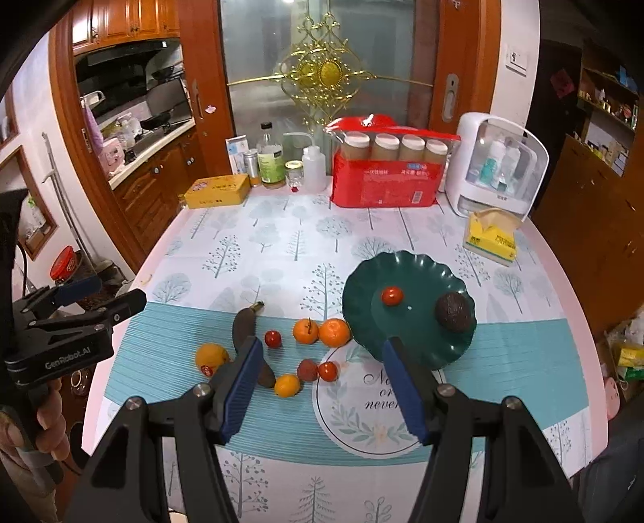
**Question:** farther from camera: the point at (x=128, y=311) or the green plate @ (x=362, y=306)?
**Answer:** The green plate @ (x=362, y=306)

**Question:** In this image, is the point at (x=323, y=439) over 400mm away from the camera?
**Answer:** No

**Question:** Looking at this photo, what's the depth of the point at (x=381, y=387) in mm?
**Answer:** About 330mm

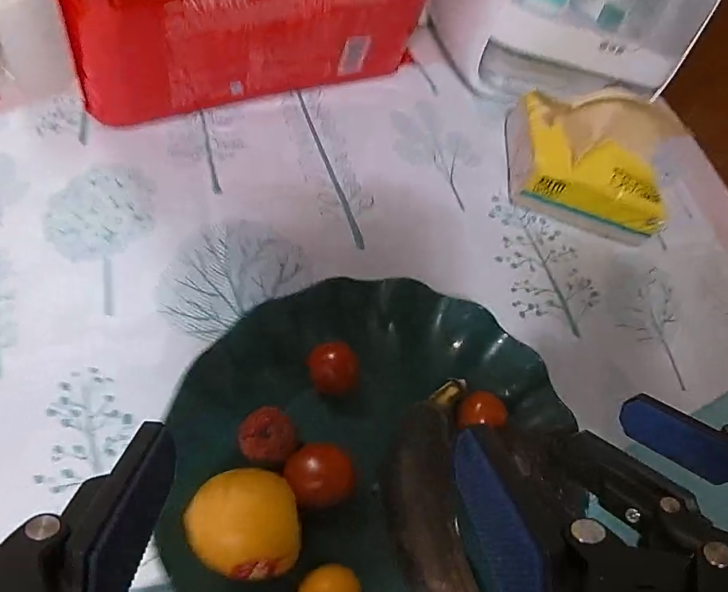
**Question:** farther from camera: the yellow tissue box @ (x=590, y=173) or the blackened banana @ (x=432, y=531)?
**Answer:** The yellow tissue box

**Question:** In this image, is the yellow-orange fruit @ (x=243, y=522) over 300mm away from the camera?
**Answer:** No

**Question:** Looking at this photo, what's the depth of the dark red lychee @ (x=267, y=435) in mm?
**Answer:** About 231mm

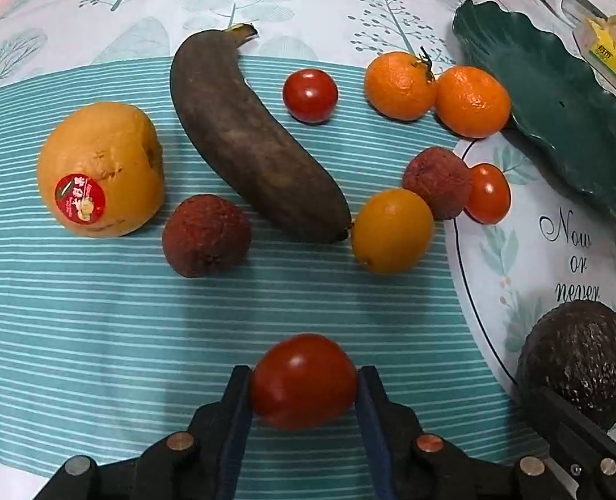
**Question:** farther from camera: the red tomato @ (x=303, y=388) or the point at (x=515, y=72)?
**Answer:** The point at (x=515, y=72)

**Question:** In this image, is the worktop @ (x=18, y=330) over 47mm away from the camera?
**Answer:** Yes

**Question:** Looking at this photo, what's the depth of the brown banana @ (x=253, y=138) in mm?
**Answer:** About 127mm

